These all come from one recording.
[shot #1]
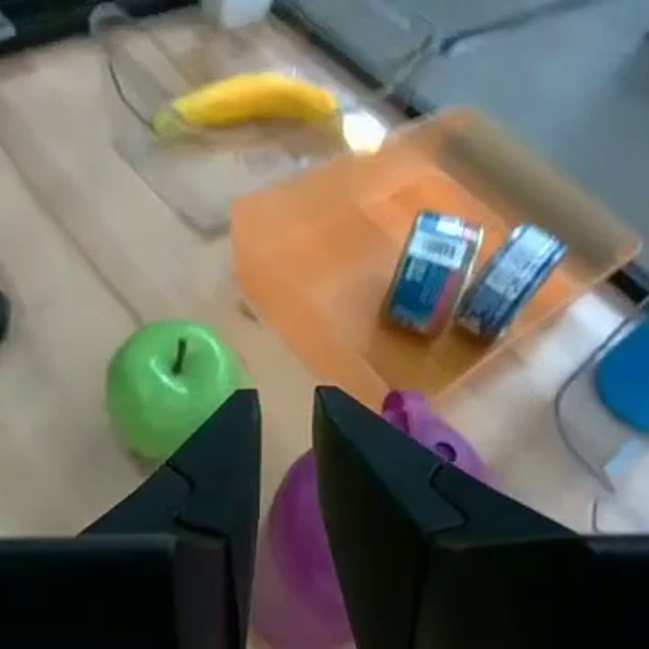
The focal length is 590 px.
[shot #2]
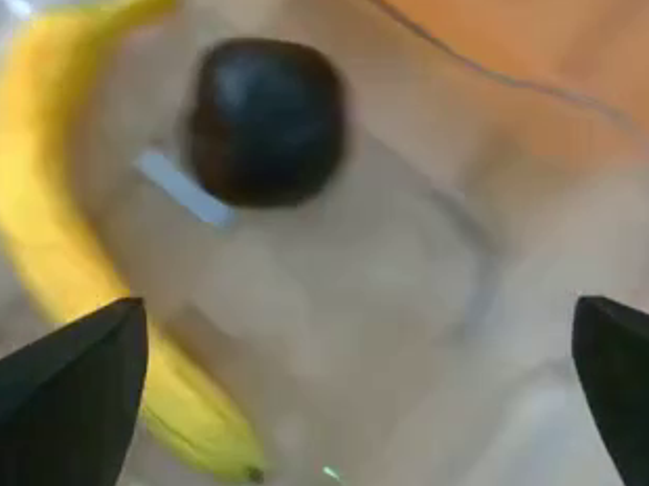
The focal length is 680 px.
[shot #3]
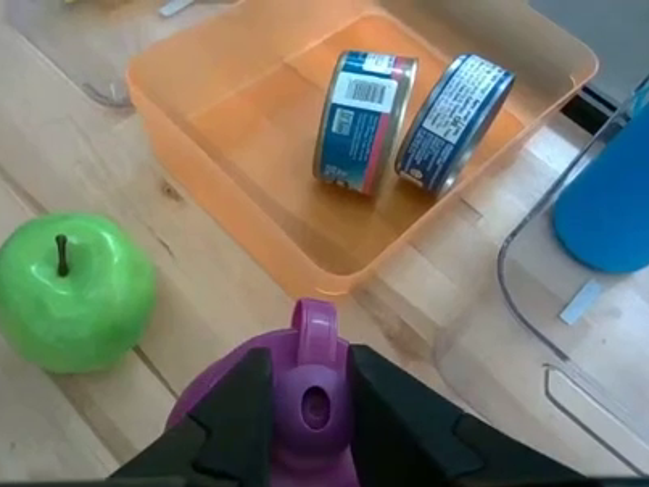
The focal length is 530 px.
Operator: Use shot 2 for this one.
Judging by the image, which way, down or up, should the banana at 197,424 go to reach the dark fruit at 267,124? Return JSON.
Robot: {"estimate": "up"}
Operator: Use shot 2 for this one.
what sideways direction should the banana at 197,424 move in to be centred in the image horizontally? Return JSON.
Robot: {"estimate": "right"}
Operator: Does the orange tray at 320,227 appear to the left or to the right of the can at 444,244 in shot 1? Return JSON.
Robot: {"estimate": "left"}
